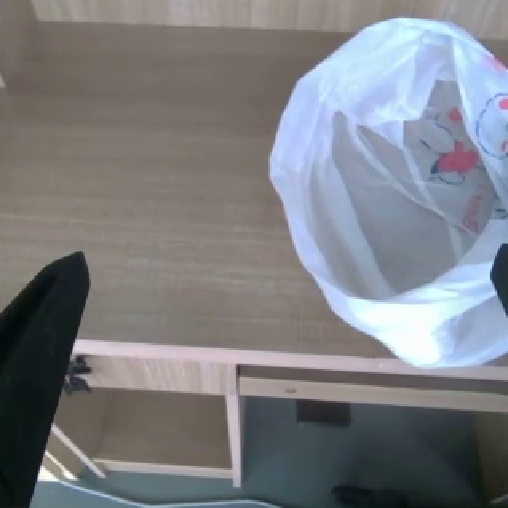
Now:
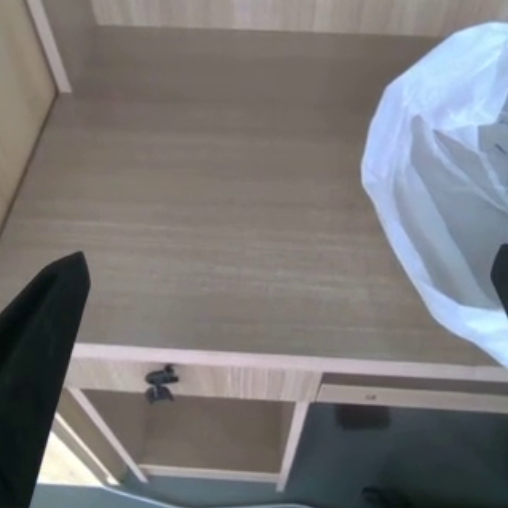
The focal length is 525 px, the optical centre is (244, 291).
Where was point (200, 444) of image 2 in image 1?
[156, 440]
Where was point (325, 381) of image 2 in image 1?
[241, 373]
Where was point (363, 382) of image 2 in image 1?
[280, 375]
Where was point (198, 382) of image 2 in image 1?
[117, 374]
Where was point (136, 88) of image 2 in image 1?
[69, 83]
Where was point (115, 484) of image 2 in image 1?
[73, 479]
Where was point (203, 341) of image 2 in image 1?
[107, 331]
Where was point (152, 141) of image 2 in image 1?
[79, 135]
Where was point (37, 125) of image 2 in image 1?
out of view
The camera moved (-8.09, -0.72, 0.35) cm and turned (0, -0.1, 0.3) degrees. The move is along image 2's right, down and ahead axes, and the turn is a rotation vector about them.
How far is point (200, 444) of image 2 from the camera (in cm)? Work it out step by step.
Match in image 1: (156, 440)
Lens distortion: small
With the camera's turn undone = (156, 440) rotated by (0, 0.1, -0.3) degrees = (158, 440)
Disparity in x = 158 - 200 = -42 px
Pixels from centre = 158 - 244 = -86 px
Depth = (focal length * move right - pixels from centre * move ahead) / disparity = (525 * (-8.09) - (-86) * 0.35) / (-42) = (-4247.25 - (-30.1)) / (-42) = -4217.15 / (-42) = 100.4 cm
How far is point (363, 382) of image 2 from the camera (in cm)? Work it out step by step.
Match in image 1: (280, 375)
Lens distortion: small
With the camera's turn undone = (280, 375) rotated by (0, 0.1, -0.3) degrees = (281, 375)
Disparity in x = 281 - 363 = -82 px
Pixels from centre = 281 - 244 = 37 px
Depth = (focal length * move right - pixels from centre * move ahead) / disparity = (525 * (-8.09) - 37 * 0.35) / (-82) = (-4247.25 - 12.95) / (-82) = -4260.2 / (-82) = 52.0 cm
